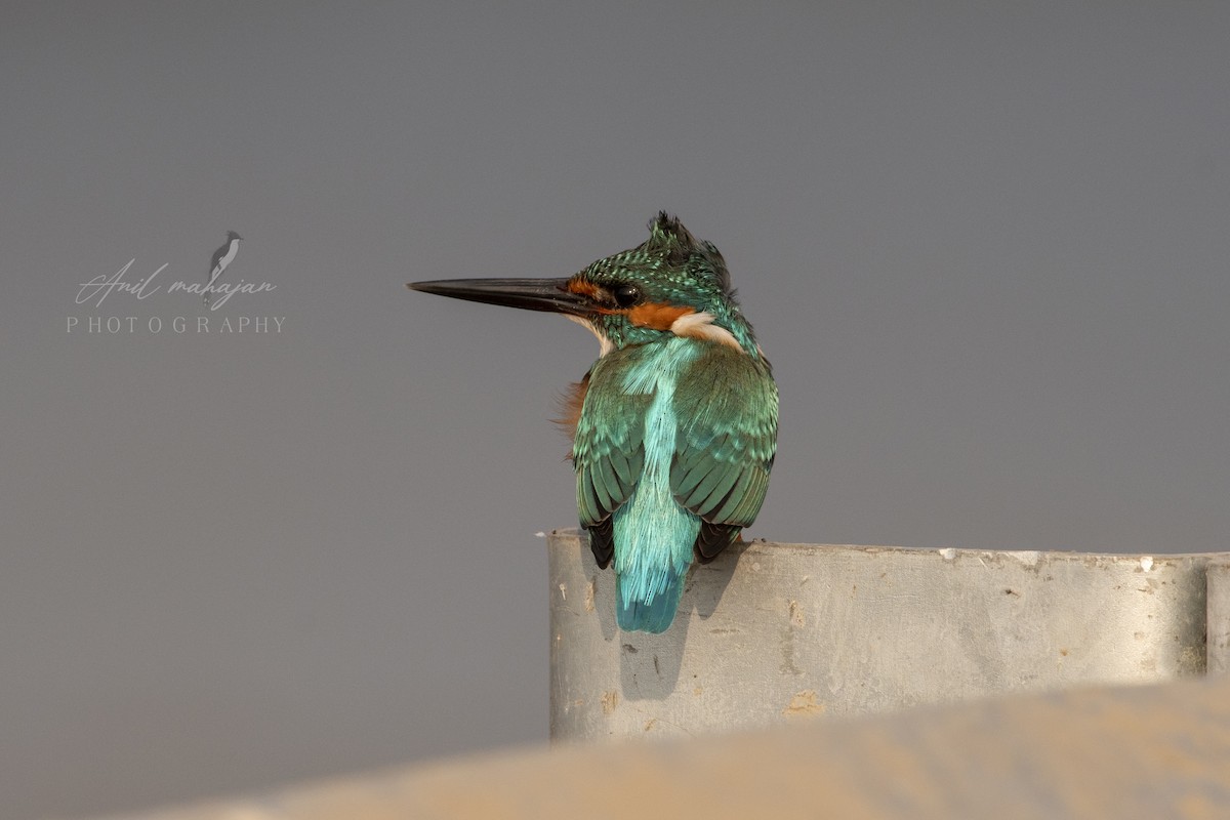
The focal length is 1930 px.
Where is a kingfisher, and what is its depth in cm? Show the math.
Position in the image: (658, 411)
Endpoints: (651, 222), (669, 624)
Size in the image = √((669 - 651)² + (624 - 222)²) = 402 px
Physical size ≈ 11.7 cm
Distance = focal length · physical size / size in the image = 1930 · 11.7 / 402 = 56.2 cm
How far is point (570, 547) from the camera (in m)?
0.532
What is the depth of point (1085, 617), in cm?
44.5
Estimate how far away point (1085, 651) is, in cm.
44.4
